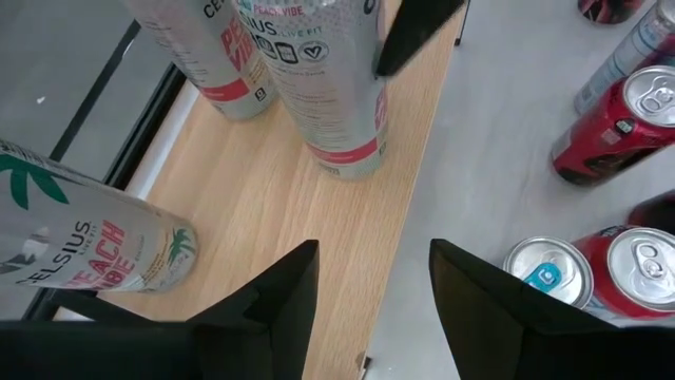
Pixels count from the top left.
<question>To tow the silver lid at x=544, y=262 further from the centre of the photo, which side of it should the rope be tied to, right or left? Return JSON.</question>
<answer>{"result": "right"}</answer>
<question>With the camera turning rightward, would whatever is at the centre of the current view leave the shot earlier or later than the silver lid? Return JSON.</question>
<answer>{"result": "earlier"}</answer>
